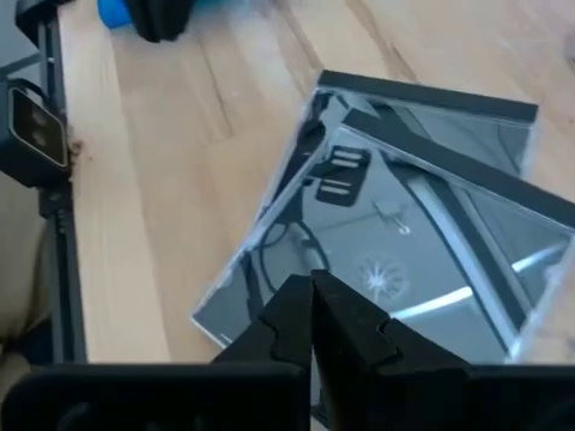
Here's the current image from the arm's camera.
Input: Judge whether pixel (25, 169) lies more than 95 millimetres away from the camera.
Output: yes
Input: Judge whether pixel (11, 307) lies more than 200 millimetres away from the camera.
Output: yes
Input: Judge whether pixel (135, 194) lies more than 180 millimetres away from the camera.
Output: yes
Input: Judge whether pixel (282, 273) lies more than 100 millimetres away from the camera.
Output: yes
Input: Judge whether pixel (300, 98) lies more than 100 millimetres away from the camera.
Output: yes
Input: Judge whether pixel (415, 84) lies more than 400 millimetres away from the camera.
Output: no
Input: I want to know how far pixel (25, 169) is from pixel (135, 194).
Output: about 67 millimetres
Input: Tell me how far into the scene pixel (556, 70) sits, measured from the camera.
Output: about 235 millimetres
